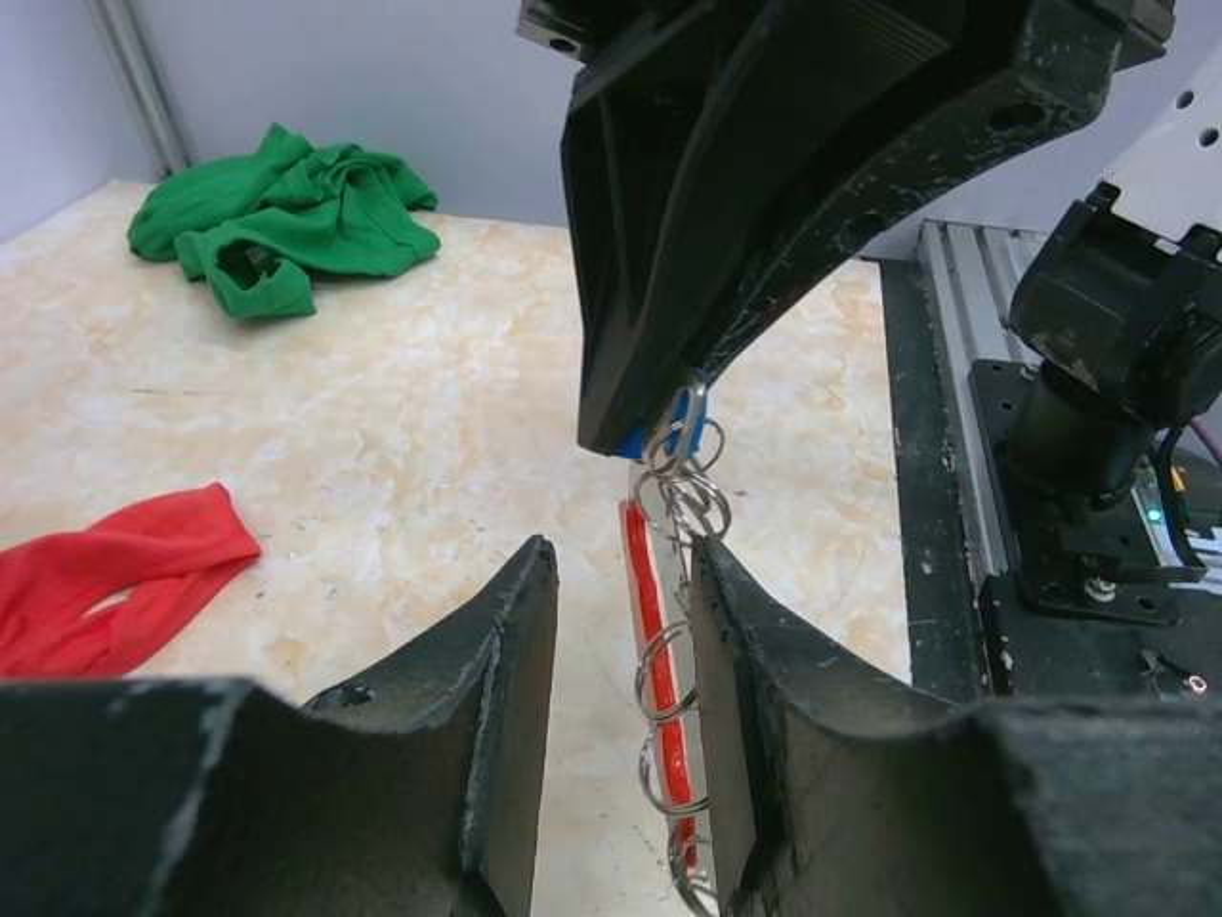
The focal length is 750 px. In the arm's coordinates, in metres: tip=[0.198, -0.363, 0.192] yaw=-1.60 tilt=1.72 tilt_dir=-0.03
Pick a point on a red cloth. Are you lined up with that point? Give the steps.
Red cloth: pixel (172, 549)
Spot straight below the gripper: (640, 886)
Gap right in the image ≈ -0.217 m
Gap up in the image ≈ 0.129 m
Image right, in the arm's axes = (cos(yaw), sin(yaw)) = (cos(-1.60), sin(-1.60)) = (-0.029, -1.000)
Image up, in the arm's axes = (-sin(yaw), cos(yaw)) = (1.000, -0.029)
Move = gap right · image right + gap up · image up = -0.217 · (-0.029, -1.000) + 0.129 · (1.000, -0.029) = (0.135, 0.213) m
Target = tip + move = (0.198, -0.363) + (0.135, 0.213) = (0.333, -0.150) m
Distance to move = √(0.135² + 0.213²) = 0.252 m
Lined up (within 0.02 m)? 0.252 ≥ 0.02, so no
